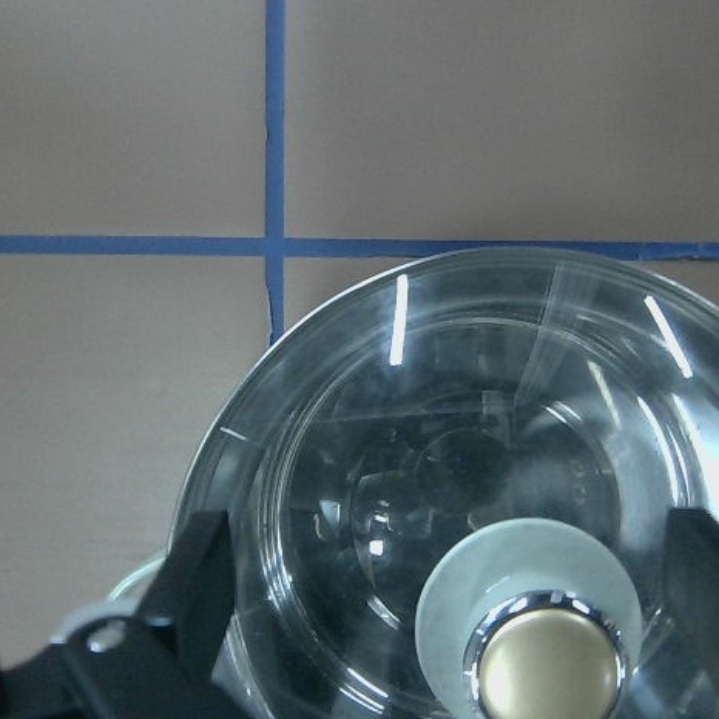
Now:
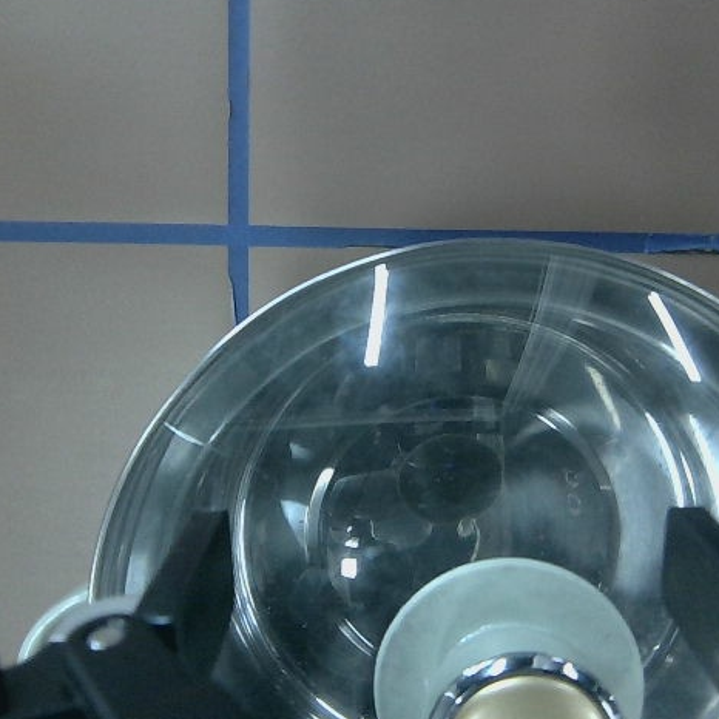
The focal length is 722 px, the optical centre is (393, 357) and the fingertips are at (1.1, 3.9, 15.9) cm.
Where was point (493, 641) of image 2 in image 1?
[516, 584]
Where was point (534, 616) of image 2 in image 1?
[550, 565]
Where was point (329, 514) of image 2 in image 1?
[355, 502]
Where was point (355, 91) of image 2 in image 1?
[381, 112]
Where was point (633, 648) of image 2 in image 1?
[633, 594]
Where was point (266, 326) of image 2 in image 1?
[304, 332]
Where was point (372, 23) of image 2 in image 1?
[395, 49]
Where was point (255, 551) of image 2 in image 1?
[295, 535]
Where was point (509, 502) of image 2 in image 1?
[521, 487]
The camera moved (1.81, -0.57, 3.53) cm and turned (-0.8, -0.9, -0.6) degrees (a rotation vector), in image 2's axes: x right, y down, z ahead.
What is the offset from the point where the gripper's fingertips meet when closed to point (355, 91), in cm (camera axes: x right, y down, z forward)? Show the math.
In image 1: (381, 112)
Lens distortion: small
With the camera's turn undone = (381, 112) rotated by (0.8, 0.9, 0.6) degrees = (395, 101)
Shift in x = 395 − 355 = 40 px
Pixels from centre = 395 − 393 = 2 px
Depth = (focal length × move right − pixels from centre × move ahead) ÷ shift = (722 × 1.81 − 2 × 3.53) ÷ 40 = (1306.82 − 7.06) ÷ 40 = 1299.76 ÷ 40 = 32.5 cm
Right of the camera = (x − centre x) × depth ÷ focal length = (355 − 393) × 32.5 ÷ 722 = -1.7 cm
Down from the camera = (y − centre y) × depth ÷ focal length = (91 − 357) × 32.5 ÷ 722 = -12.0 cm
From the fingertips = (right, down, depth) − fingertips = (-1.7, -12.0, 32.5) − (1.1, 3.9, 15.9) = (-2.8, -15.9, 16.6) cm
If I closed now, would that point be between the fingertips? no
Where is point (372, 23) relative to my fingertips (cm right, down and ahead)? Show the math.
In image 1: (395, 49)
Lens distortion: small
With the camera's turn undone = (395, 49) rotated by (0.8, 0.9, 0.6) degrees = (410, 37)
Shift in x = 410 − 372 = 38 px
Pixels from centre = 410 − 393 = 17 px
Depth = (focal length × move right − pixels from centre × move ahead) ÷ shift = (722 × 1.81 − 17 × 3.53) ÷ 38 = (1306.82 − 60.01) ÷ 38 = 1246.81 ÷ 38 = 32.8 cm
Right of the camera = (x − centre x) × depth ÷ focal length = (372 − 393) × 32.8 ÷ 722 = -1.0 cm
Down from the camera = (y − centre y) × depth ÷ focal length = (23 − 357) × 32.8 ÷ 722 = -15.2 cm
From the fingertips = (right, down, depth) − fingertips = (-1.0, -15.2, 32.8) − (1.1, 3.9, 15.9) = (-2.1, -19.1, 16.9) cm
If I closed now, would that point be between the fingertips? no
